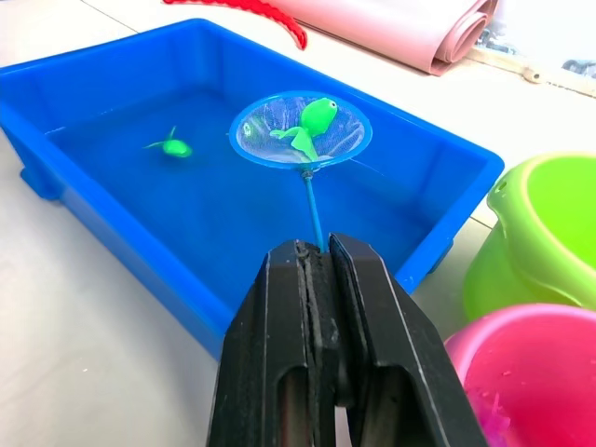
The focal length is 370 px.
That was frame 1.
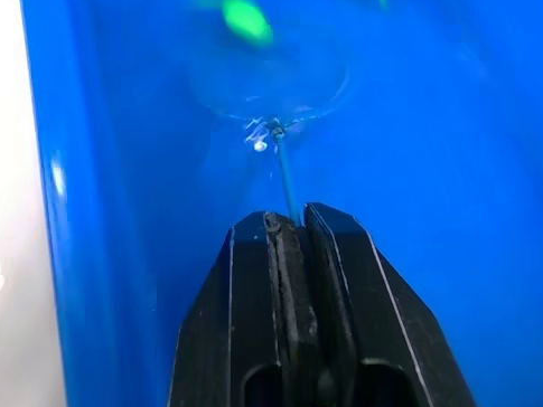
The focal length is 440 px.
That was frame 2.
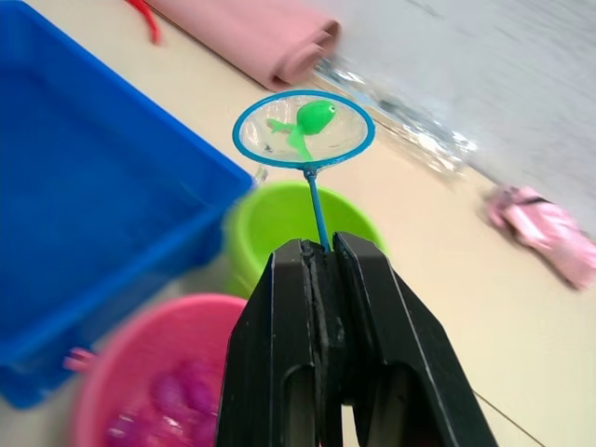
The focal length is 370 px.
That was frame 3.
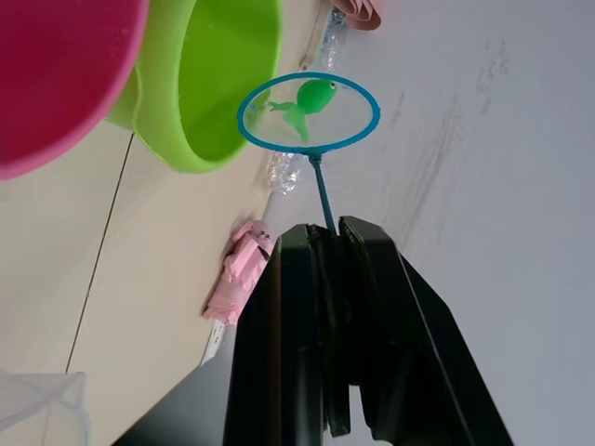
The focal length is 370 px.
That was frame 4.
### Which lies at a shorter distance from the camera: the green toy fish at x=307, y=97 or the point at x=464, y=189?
The green toy fish at x=307, y=97

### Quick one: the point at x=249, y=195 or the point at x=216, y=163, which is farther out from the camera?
The point at x=249, y=195

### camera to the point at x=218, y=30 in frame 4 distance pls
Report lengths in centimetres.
Around 22.1 centimetres

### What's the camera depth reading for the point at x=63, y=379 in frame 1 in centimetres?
Around 18.8 centimetres

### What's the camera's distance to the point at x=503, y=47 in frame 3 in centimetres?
Around 50.9 centimetres

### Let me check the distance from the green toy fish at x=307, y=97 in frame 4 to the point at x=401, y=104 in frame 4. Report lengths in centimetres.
Around 52.8 centimetres

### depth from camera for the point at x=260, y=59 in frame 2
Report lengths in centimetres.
Around 16.8 centimetres

